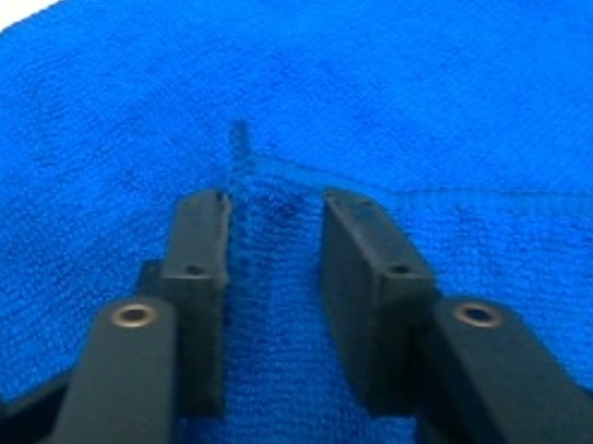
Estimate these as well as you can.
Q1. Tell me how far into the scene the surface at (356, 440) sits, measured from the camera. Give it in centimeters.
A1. Around 8.6 cm.

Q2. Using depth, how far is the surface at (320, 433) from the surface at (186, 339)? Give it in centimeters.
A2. Close to 3.0 cm.

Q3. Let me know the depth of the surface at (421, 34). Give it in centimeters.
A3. Depth: 15.2 cm.

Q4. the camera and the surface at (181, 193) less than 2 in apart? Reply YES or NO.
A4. NO.

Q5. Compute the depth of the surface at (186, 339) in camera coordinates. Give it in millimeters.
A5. Estimated at 71 mm.

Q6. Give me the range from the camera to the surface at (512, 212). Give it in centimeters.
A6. About 10.9 cm.

